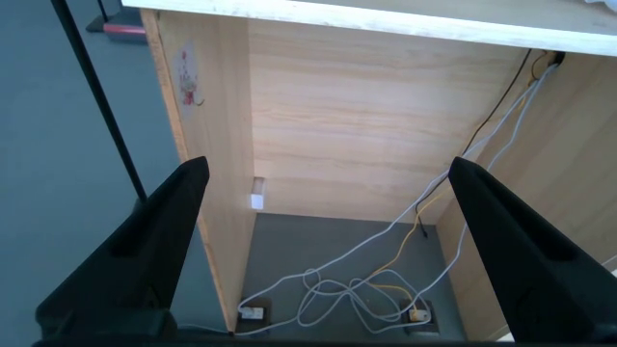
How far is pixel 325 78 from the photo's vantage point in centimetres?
83.7

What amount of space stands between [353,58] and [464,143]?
0.451 meters

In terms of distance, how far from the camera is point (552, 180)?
2.468ft

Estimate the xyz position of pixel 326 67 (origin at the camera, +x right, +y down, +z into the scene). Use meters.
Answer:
(0.044, -0.288, 0.814)

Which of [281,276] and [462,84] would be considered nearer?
[462,84]

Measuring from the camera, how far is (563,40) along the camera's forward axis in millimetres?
283

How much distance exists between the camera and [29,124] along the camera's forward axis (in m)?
1.345

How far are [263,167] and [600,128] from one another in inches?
33.19

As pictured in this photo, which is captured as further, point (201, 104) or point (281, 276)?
point (281, 276)

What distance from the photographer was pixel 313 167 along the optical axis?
1.065 meters

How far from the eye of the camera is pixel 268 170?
107.3 cm

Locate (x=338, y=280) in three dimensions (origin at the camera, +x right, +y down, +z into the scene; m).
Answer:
(0.101, 0.333, 1.096)

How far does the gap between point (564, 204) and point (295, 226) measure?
31.37 inches

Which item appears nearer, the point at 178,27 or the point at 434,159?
the point at 178,27

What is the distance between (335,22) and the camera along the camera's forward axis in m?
0.280

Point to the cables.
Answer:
(357, 288)

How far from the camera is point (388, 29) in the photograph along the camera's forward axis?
283 millimetres

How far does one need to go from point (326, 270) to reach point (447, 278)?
16.98 inches
